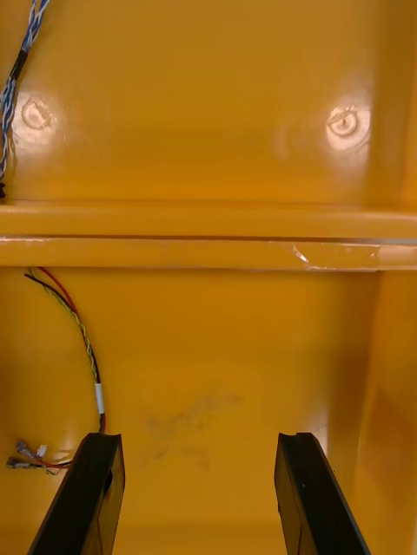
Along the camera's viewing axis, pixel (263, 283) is 0.25 m out.
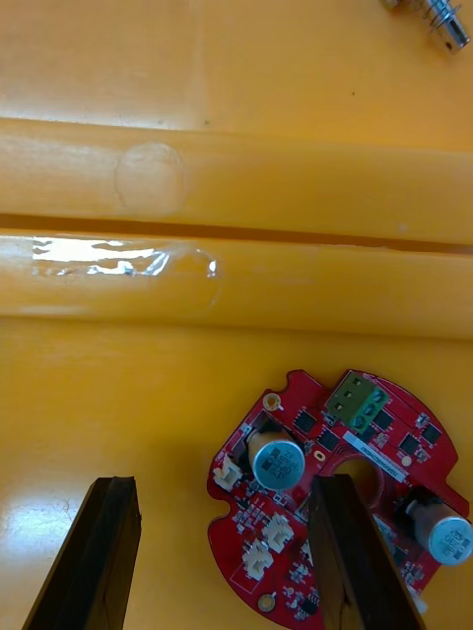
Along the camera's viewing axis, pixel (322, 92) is 0.12 m out.
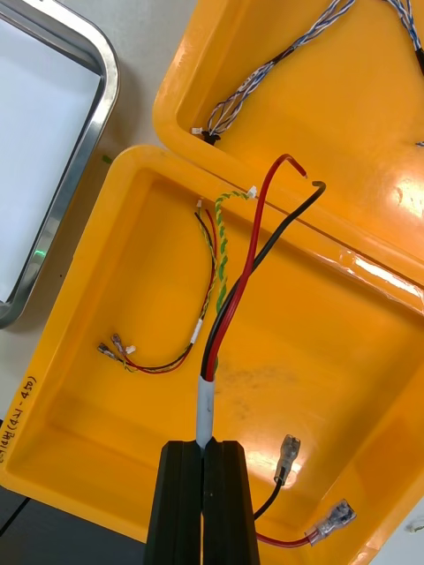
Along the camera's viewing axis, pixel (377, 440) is 0.34 m out.
